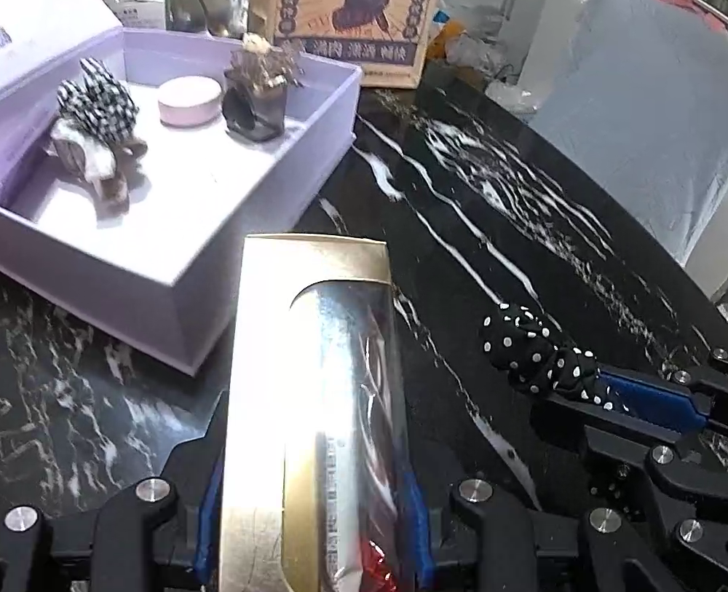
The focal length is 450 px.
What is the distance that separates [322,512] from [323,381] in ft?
0.088

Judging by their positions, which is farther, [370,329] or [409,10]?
[409,10]

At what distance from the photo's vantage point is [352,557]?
7.3 centimetres

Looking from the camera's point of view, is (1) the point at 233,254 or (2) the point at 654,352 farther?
(2) the point at 654,352

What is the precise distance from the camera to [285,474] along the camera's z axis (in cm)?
7.8

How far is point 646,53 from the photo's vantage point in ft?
2.133

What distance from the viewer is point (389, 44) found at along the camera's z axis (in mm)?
360

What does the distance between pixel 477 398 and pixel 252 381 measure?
0.145m

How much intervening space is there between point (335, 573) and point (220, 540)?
0.87 inches

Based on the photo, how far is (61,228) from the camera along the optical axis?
8.50 inches

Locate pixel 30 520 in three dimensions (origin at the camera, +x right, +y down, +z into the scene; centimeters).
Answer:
(-5.9, 4.2, 5.7)

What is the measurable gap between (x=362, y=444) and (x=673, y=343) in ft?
0.909

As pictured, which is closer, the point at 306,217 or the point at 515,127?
the point at 306,217

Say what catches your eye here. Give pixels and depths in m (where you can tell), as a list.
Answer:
- gold box (268, 453): 0.079 m
- round pink case (189, 101): 0.284 m
- open purple box (239, 234)
- black marble tabletop (493, 205): 0.305 m
- black dotted cloth band (537, 354)

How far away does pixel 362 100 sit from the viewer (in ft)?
1.217

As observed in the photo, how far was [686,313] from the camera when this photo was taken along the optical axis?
282mm

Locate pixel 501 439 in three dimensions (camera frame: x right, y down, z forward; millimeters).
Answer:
(65, 66, 194)

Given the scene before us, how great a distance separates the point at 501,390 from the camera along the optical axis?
0.691ft
